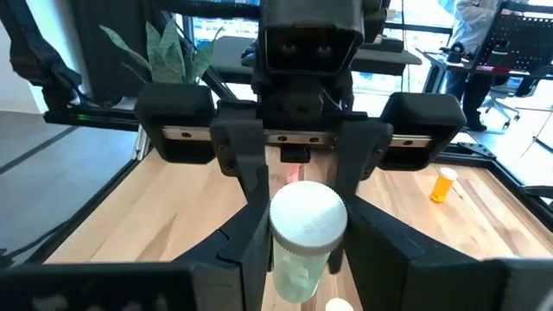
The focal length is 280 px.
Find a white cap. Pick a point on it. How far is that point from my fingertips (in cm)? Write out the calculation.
Where the fingertips would meet: at (309, 203), depth ≈ 10.9 cm
White cap: at (308, 214), depth ≈ 9.4 cm
Ahead = object depth - fingertip depth = 9.4 - 10.9 = -1.5 cm
Right of the fingertips ≈ -0.2 cm
Down from the fingertips ≈ 0.1 cm
Distance = √(ahead² + right² + down²) = √((-1.5)² + (-0.2)² + 0.1²) = 1.5 cm
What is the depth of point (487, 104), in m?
3.115
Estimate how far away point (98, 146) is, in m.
2.120
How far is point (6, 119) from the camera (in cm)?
234.3
